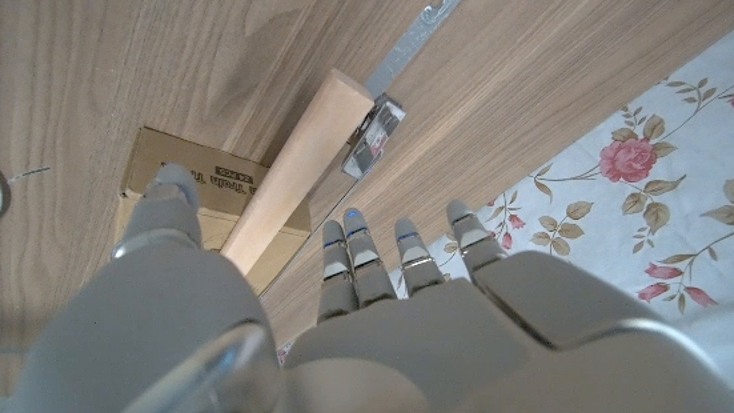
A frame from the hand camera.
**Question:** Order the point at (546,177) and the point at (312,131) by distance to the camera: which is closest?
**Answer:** point at (312,131)

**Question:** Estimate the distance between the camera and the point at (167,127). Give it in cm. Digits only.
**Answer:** 22.4

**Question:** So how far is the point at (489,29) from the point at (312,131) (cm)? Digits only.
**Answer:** 17.4

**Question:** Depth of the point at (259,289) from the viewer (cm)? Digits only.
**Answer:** 31.2

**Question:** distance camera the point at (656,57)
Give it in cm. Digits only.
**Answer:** 33.4

